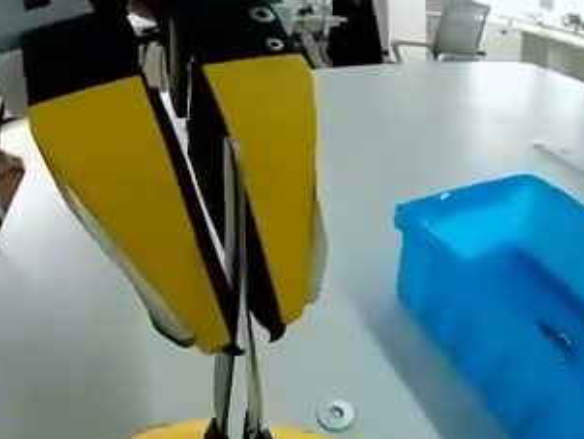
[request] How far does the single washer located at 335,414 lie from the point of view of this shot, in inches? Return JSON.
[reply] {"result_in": 6.3}
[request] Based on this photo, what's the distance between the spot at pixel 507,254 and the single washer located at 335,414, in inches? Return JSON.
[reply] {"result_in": 6.4}
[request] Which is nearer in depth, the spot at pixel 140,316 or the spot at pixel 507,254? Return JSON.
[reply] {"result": "spot at pixel 140,316"}
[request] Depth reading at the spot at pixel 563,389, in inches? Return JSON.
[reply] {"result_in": 4.5}
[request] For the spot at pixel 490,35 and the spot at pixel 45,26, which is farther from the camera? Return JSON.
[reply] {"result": "spot at pixel 490,35"}
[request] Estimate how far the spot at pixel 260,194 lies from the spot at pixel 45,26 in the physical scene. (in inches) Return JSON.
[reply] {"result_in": 2.2}
